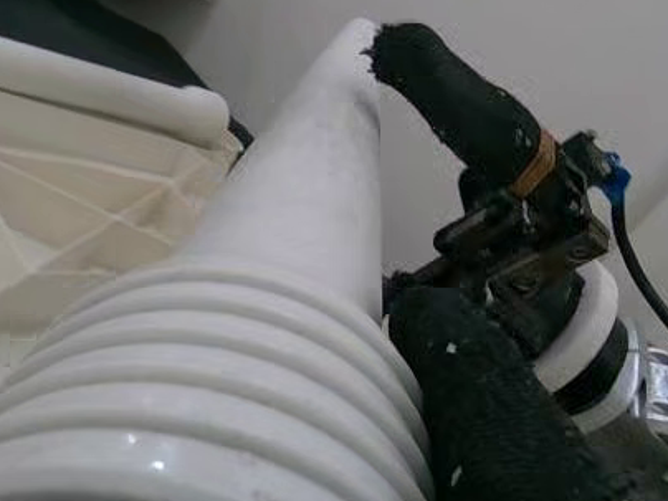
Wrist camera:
Figure out the depth difference between the spot at (501, 303) and the closer spot at (556, 477)
Use inches. Digits only.
6
Could you check which is nearer to the camera, the spot at (566, 202) or the spot at (369, 227)?
spot at (369, 227)
How distant is the spot at (554, 179) from the spot at (501, 303)? Use inches. Digits only.
2
In terms of distance to the camera, which is greater: the spot at (187, 324) or the spot at (554, 179)?
spot at (554, 179)
Quick one: depth of the spot at (349, 141)? Use inches. Digits only.
6
How far is the spot at (349, 141) to the spot at (556, 477)? Use inches. Digits only.
4
So how far is the spot at (187, 324) from the spot at (369, 227)? Use inches. Digits only.
2
